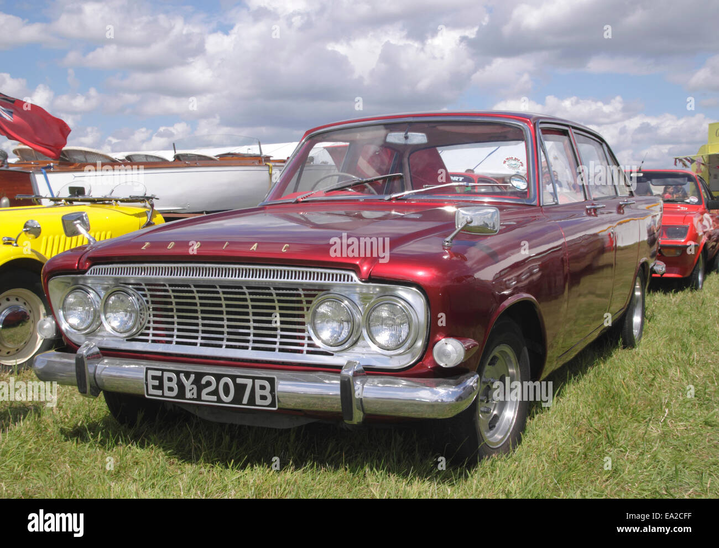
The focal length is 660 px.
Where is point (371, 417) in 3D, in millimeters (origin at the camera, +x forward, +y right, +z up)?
(2510, 45, -543)

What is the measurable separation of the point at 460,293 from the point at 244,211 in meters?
1.77

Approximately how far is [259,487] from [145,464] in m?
0.61

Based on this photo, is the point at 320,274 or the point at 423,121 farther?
the point at 423,121

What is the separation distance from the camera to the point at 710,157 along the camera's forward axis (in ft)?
62.7

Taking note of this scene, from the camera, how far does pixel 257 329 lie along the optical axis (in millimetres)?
2678

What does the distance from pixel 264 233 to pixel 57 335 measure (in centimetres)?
117

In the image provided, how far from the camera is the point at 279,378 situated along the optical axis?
8.22 ft

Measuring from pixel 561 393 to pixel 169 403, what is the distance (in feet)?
7.38

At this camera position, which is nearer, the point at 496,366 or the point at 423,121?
the point at 496,366

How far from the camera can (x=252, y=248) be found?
2.62 metres

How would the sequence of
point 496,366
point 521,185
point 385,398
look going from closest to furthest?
point 385,398, point 496,366, point 521,185

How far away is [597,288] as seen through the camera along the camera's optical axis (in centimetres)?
392

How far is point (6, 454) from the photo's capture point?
3.11 m

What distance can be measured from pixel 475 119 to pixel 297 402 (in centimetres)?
203

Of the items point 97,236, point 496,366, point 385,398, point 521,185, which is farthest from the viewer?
point 97,236

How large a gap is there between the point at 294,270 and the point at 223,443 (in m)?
1.05

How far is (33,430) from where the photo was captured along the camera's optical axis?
3383mm

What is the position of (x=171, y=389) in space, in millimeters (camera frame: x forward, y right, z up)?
(2689, -762, -470)

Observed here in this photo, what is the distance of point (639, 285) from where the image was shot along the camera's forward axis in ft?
18.0

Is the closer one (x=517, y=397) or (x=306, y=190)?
(x=517, y=397)

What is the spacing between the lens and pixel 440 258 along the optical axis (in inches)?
96.6
